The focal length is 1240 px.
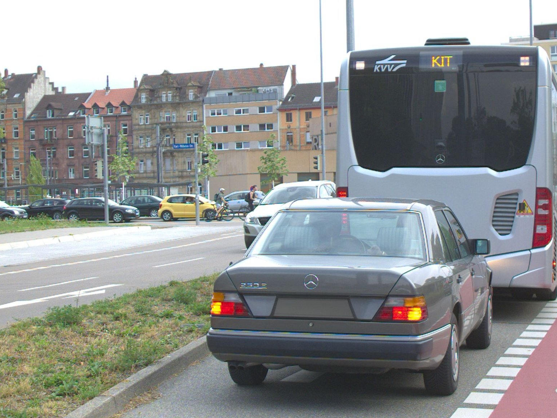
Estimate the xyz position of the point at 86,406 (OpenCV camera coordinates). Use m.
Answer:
(-1.26, 1.29, 8.12)

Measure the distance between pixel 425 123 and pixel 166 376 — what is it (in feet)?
19.3

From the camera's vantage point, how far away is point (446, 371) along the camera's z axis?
28.7 feet

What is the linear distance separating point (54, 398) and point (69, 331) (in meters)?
4.21

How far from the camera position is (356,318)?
8.22 m

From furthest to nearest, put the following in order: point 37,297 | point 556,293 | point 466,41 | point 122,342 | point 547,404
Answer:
point 37,297 → point 556,293 → point 466,41 → point 122,342 → point 547,404

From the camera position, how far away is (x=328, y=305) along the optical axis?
8.30 metres

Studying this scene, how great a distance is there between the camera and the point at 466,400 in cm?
909

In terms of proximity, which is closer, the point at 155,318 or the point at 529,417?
the point at 529,417

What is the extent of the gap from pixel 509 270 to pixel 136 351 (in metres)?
5.64

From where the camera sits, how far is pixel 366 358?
826 cm

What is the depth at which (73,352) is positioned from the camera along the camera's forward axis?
10985 millimetres

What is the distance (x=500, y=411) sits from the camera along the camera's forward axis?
8586mm

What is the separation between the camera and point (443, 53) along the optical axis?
14211 mm

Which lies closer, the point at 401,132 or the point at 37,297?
the point at 401,132

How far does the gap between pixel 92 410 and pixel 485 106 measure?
24.5 feet

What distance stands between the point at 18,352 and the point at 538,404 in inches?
187

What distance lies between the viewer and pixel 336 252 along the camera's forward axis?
1032cm

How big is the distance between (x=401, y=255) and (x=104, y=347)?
3.54 meters

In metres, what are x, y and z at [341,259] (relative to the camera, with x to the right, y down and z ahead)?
(0.46, 0.37, 9.09)

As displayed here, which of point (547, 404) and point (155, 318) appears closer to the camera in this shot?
point (547, 404)

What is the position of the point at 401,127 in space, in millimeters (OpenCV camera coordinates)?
(1410, -931, 14282)

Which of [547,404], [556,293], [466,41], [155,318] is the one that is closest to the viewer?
[547,404]
